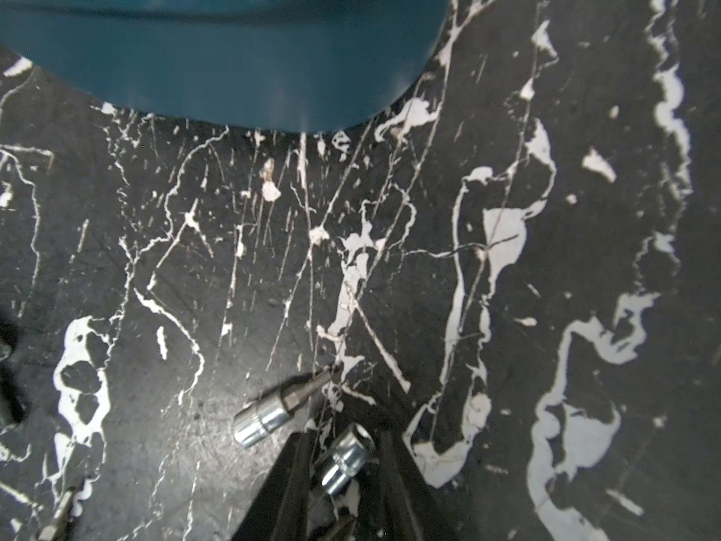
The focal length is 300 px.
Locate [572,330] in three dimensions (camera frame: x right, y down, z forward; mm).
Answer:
(66, 18, 98)

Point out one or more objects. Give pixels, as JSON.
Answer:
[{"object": "box", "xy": [224, 60]}]

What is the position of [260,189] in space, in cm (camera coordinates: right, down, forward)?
(-3.7, -2.8, 10.9)

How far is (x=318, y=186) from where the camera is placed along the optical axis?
108mm

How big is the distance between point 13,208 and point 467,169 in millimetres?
180

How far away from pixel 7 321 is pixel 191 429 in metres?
0.09

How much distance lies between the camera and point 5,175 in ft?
0.39

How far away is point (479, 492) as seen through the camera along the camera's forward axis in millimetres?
96

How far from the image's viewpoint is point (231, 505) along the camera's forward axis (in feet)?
0.33

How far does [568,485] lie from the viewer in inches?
3.73

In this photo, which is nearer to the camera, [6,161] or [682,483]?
[682,483]

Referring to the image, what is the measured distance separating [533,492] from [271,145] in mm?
138

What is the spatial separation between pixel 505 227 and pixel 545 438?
0.205 feet

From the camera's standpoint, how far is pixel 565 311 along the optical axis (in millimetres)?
99

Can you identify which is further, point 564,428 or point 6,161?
point 6,161

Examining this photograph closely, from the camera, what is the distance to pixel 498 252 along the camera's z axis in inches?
3.98

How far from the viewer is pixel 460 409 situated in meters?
0.10
